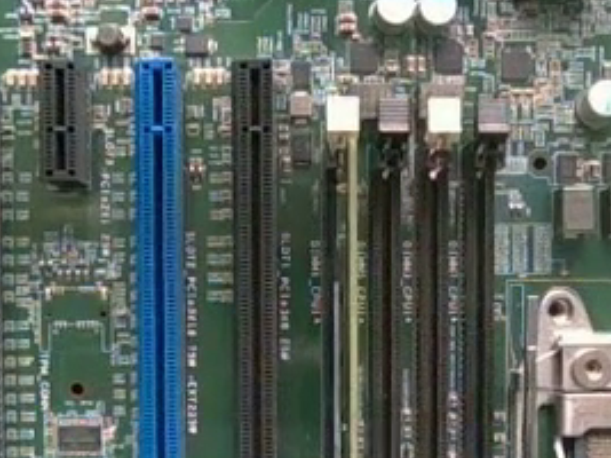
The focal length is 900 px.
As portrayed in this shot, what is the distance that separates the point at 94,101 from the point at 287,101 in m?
0.042

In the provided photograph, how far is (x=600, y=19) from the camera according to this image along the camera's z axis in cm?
20.5

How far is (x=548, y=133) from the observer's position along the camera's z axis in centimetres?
20.2

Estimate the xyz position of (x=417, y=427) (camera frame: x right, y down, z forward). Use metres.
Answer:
(0.025, 0.043, 0.195)

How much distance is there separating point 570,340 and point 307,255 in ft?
0.197

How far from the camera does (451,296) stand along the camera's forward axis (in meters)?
0.198

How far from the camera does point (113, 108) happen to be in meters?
0.201

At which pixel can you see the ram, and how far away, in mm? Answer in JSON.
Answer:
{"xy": [348, 449], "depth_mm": 193}

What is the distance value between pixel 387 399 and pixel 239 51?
0.083 metres

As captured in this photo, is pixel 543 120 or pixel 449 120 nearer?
pixel 449 120

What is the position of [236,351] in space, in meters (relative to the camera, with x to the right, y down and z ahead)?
(-0.015, 0.027, 0.194)

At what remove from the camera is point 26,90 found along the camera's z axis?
0.200 metres

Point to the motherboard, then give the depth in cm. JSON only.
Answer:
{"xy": [88, 385], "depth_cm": 19.6}

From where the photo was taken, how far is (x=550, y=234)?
20.1 cm

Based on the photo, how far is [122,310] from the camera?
0.647ft

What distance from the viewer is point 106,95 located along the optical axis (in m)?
0.201
